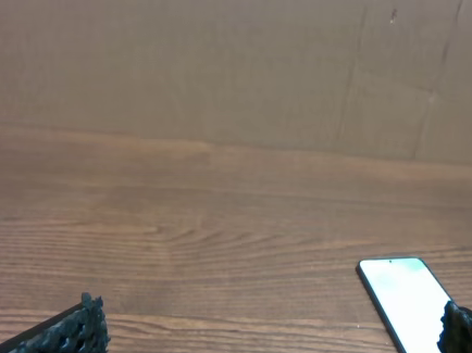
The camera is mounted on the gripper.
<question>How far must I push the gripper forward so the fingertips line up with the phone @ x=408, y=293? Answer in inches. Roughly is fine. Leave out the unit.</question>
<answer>7</answer>
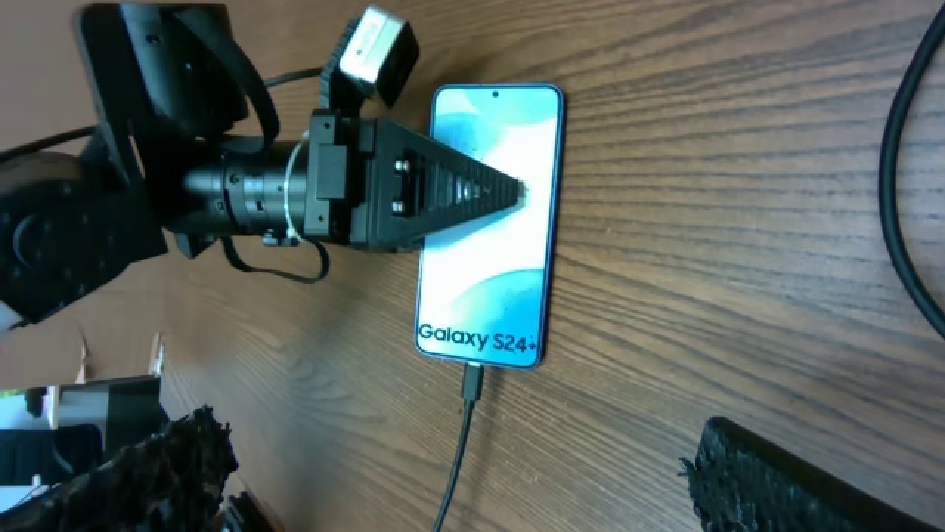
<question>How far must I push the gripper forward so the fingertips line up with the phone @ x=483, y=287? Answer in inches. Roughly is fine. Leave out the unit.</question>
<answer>7</answer>
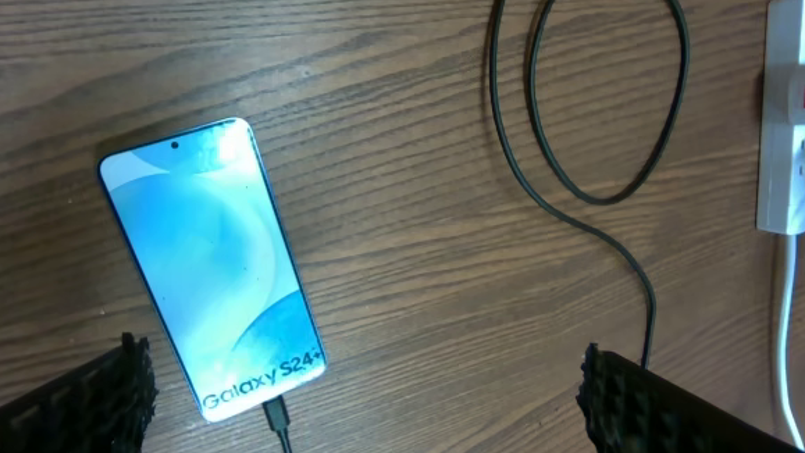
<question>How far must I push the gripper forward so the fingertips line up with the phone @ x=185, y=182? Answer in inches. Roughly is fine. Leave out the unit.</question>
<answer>5</answer>
